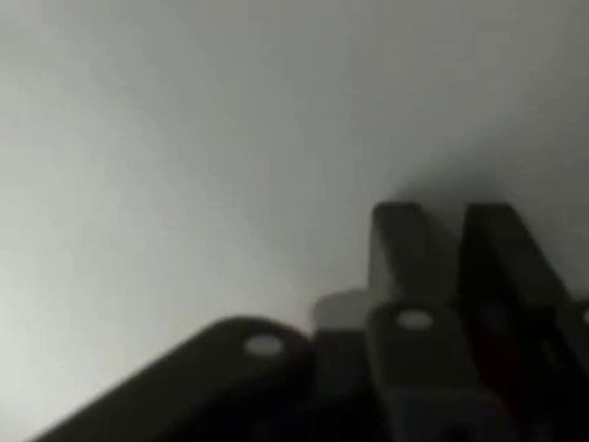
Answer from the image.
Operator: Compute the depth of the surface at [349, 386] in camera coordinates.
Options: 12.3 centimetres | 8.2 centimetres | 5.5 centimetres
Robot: 12.3 centimetres
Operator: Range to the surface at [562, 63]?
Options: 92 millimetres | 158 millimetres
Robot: 158 millimetres
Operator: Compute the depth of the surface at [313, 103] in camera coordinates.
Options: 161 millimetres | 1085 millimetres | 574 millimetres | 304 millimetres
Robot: 161 millimetres
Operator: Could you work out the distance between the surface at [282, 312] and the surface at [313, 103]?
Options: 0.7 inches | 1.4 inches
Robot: 1.4 inches
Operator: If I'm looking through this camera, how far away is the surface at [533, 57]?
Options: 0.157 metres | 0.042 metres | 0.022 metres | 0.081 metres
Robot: 0.157 metres
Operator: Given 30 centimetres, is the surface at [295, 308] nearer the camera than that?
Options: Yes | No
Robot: Yes
